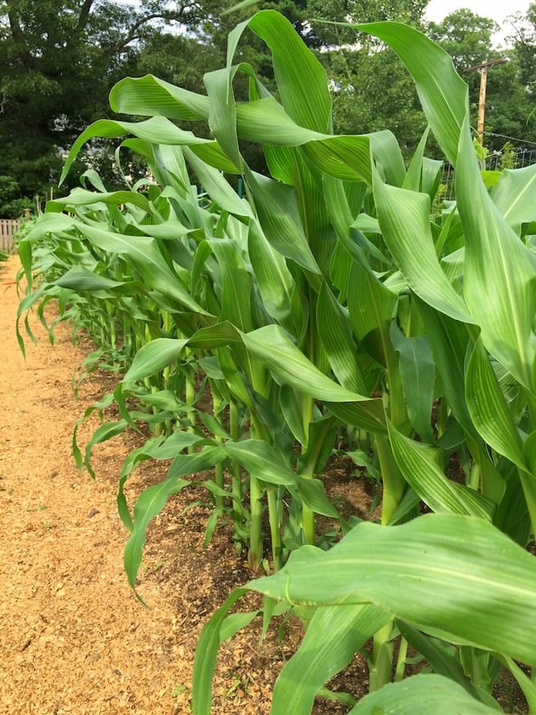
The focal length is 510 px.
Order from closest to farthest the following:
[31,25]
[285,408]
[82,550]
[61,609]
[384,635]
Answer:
[384,635]
[285,408]
[61,609]
[82,550]
[31,25]

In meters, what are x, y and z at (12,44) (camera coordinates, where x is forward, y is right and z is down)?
(13.21, -6.60, -8.07)

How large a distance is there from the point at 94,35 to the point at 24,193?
17.1 feet

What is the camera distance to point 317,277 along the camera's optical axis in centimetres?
68

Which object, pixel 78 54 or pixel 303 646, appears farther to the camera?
pixel 78 54

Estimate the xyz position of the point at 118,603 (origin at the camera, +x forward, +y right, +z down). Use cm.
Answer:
(112, -33, 54)

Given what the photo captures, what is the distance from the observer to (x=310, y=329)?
79 centimetres

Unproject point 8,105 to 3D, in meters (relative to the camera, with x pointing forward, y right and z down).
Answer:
(14.34, -7.26, -7.07)

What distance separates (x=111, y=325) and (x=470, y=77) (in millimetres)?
30168

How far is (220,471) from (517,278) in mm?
998

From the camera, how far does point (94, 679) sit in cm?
94

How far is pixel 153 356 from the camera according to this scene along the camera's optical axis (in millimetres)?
818

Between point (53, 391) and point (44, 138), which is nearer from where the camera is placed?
point (53, 391)

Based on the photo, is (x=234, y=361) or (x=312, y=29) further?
(x=312, y=29)

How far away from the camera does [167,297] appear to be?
112cm

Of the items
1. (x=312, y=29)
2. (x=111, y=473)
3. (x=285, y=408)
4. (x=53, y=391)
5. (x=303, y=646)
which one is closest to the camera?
(x=303, y=646)

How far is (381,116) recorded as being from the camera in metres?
15.4

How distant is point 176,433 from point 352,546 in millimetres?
822

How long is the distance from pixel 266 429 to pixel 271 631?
41cm

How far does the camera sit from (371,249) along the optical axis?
2.33ft

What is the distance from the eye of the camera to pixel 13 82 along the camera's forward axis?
13.3m

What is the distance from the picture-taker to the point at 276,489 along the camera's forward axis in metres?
1.03

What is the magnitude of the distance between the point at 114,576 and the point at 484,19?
124 feet
